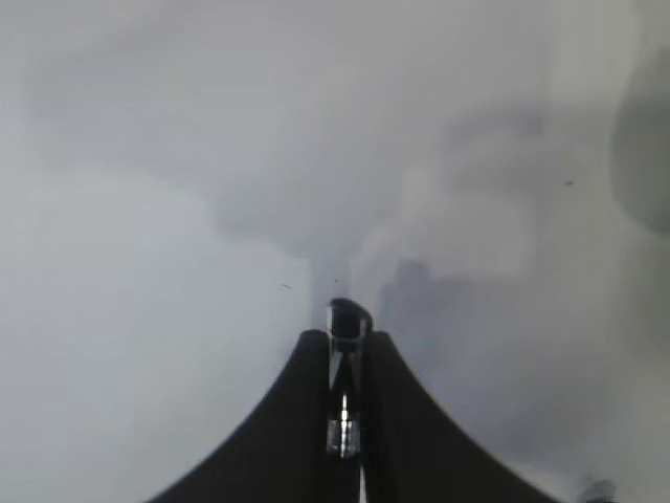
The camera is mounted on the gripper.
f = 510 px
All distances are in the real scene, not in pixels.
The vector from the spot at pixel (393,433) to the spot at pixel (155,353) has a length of 10.4 centimetres.
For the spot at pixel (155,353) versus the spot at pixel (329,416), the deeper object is the spot at pixel (155,353).
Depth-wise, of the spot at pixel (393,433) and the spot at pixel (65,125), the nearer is the spot at pixel (393,433).
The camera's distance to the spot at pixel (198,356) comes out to 16.0 centimetres.
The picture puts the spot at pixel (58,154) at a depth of 14.8 centimetres.
